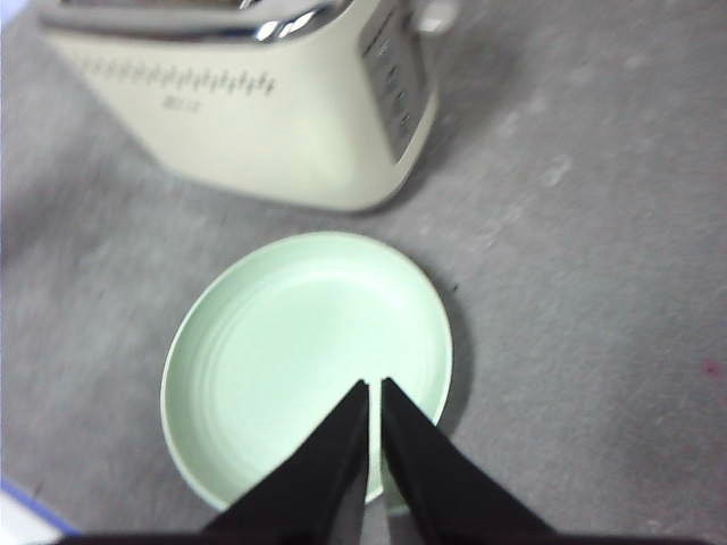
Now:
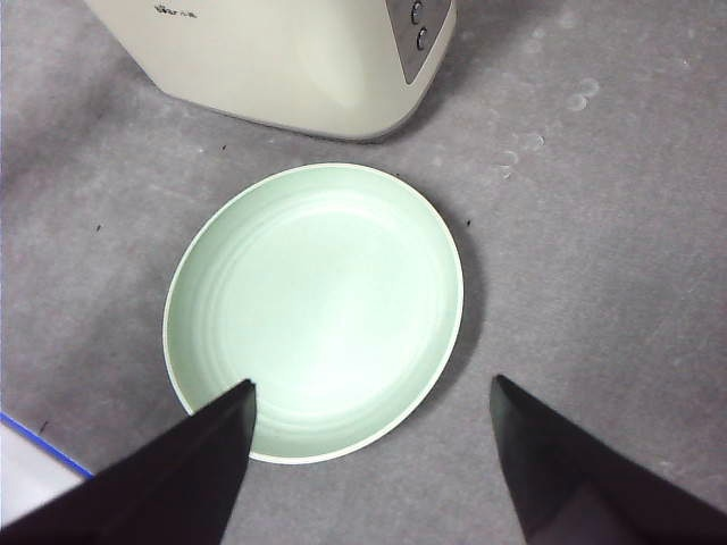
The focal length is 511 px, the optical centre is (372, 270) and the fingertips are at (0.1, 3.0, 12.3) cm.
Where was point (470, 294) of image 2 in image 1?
[459, 356]
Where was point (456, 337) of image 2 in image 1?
[446, 398]
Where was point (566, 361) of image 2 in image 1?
[553, 421]
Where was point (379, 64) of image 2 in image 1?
[368, 146]
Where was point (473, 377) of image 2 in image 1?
[464, 438]
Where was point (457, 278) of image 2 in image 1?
[445, 340]
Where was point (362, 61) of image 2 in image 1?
[353, 145]
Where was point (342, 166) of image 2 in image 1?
[335, 236]
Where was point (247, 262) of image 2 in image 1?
[244, 327]
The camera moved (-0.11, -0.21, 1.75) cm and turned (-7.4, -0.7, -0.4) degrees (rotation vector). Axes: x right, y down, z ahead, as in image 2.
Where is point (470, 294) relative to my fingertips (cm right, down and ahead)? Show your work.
Match in image 1: (459, 356)
Lens distortion: small
Without the rotation = (459, 356) rotated by (7.4, 0.7, 0.4) degrees = (464, 290)
Shift in x = 464 - 470 = -6 px, too small to triangulate
Depth by eye ~ 32.6 cm
Right of the camera = (x - centre x) * depth / focal length = (470 - 372) * 32.6 / 511 = 6.3 cm
Down from the camera = (y - centre y) * depth / focal length = (294 - 270) * 32.6 / 511 = 1.5 cm
From the fingertips = (right, down, depth) - fingertips = (6.3, 1.5, 32.6) - (0.1, 3.0, 12.3) = (6.2, -1.5, 20.3) cm
Would closing now pinch that exact spot? no
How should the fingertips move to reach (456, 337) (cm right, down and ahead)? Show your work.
Match in image 1: (446, 398)
Lens distortion: small
Without the rotation = (446, 398) rotated by (7.4, 0.7, 0.4) degrees = (450, 330)
Shift in y = 330 - 337 = -7 px, too small to triangulate
Depth by eye ~ 31.8 cm
Right of the camera = (x - centre x) * depth / focal length = (456 - 372) * 31.8 / 511 = 5.2 cm
Down from the camera = (y - centre y) * depth / focal length = (337 - 270) * 31.8 / 511 = 4.2 cm
From the fingertips = (right, down, depth) - fingertips = (5.2, 4.2, 31.8) - (0.1, 3.0, 12.3) = (5.1, 1.2, 19.5) cm
Would closing now pinch that exact spot? no
